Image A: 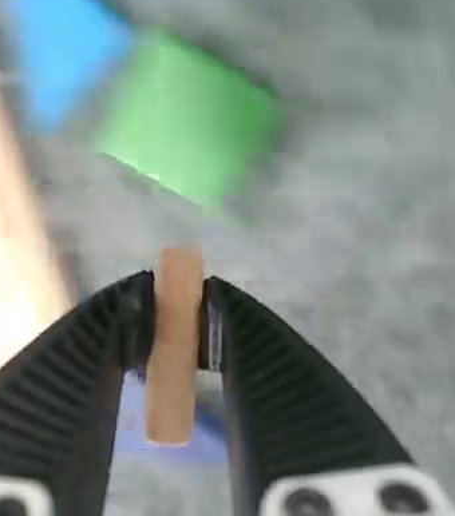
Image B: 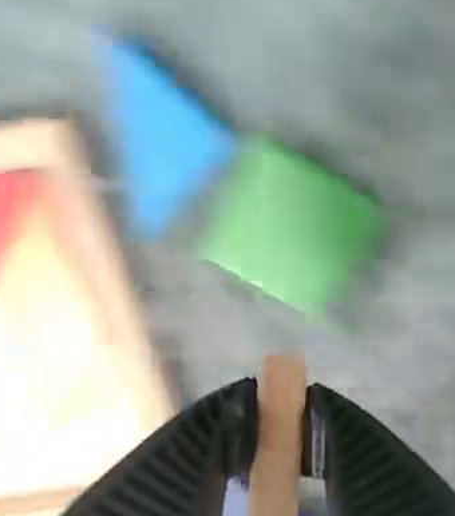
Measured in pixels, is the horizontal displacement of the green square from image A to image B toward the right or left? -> right
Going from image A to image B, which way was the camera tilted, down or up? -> up
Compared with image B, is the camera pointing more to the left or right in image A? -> right
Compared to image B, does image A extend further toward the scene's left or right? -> right
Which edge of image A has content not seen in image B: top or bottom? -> bottom
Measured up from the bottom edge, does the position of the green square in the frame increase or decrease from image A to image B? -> decrease
